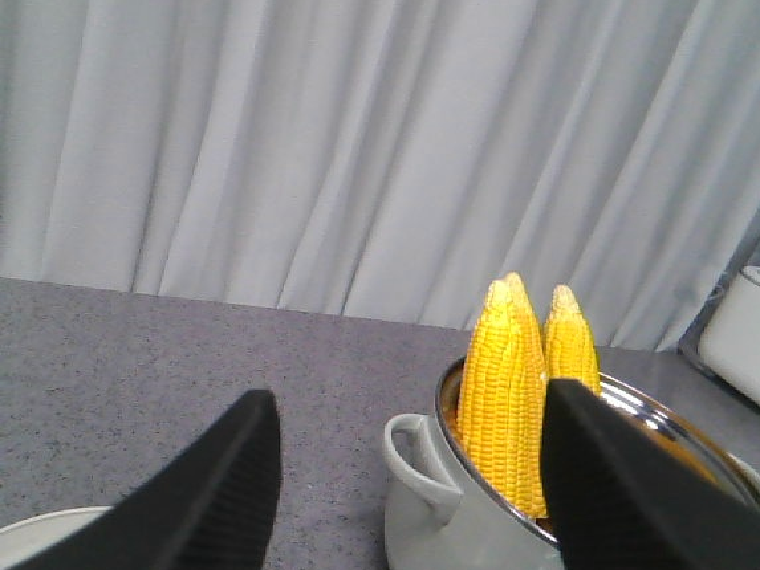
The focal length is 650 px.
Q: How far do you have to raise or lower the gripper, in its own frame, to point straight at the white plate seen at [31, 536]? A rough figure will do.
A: 22cm down
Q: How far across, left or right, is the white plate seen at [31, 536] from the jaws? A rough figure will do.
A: 22cm left
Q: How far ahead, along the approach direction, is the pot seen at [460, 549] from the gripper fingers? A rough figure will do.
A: 19cm
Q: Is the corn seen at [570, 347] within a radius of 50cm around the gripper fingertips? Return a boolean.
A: true
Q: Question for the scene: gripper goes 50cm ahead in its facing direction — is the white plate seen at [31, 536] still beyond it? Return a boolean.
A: false
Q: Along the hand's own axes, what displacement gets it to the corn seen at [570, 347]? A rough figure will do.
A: 13cm right, then 18cm down, then 35cm forward
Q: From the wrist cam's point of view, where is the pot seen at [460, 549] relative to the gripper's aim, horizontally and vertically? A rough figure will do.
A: 3cm right, then 22cm down
